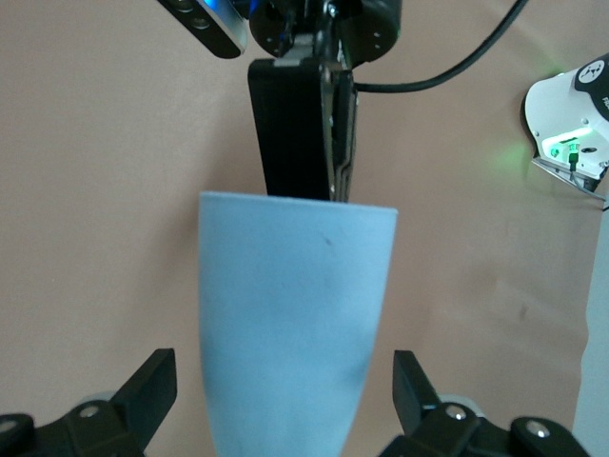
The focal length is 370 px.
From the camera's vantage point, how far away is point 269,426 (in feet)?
0.53

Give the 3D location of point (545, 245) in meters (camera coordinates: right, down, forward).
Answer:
(0.429, 0.023, 0.658)

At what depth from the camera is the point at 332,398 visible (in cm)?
16.5

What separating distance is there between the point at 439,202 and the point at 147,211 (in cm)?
43.0

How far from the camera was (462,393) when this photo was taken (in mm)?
565

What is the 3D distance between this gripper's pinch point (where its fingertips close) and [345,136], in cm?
12.5

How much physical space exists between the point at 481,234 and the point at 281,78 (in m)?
0.54

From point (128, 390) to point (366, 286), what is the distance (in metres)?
0.10

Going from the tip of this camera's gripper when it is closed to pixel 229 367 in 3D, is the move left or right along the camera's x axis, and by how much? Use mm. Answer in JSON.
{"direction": "left", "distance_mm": 24}

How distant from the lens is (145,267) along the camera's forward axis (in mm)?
438

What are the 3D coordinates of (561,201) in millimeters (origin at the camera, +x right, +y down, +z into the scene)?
(476, -58, 684)

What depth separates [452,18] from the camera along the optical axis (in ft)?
2.07

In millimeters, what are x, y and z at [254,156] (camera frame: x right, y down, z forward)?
(-71, -102, 497)

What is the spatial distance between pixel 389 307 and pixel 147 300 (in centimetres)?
32.8

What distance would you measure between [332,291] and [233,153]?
0.38 m

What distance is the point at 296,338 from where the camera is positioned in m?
0.16

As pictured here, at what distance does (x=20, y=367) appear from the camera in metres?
0.39

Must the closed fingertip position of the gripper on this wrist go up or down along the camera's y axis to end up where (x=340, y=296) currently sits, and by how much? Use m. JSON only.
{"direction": "up", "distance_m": 0.035}

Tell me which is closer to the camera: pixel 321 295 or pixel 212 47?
pixel 321 295

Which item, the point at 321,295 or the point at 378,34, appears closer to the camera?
the point at 321,295

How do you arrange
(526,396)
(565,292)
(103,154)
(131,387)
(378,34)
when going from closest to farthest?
(131,387), (378,34), (103,154), (526,396), (565,292)

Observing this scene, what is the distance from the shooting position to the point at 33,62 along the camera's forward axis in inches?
16.61

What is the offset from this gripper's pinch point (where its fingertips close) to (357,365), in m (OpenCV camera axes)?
(0.033, -0.002, 0.003)

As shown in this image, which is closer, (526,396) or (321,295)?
(321,295)

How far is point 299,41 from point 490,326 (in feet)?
1.86

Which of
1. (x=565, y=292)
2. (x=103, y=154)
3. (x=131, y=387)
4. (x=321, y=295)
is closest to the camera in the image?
(x=131, y=387)

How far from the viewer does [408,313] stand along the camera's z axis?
549mm
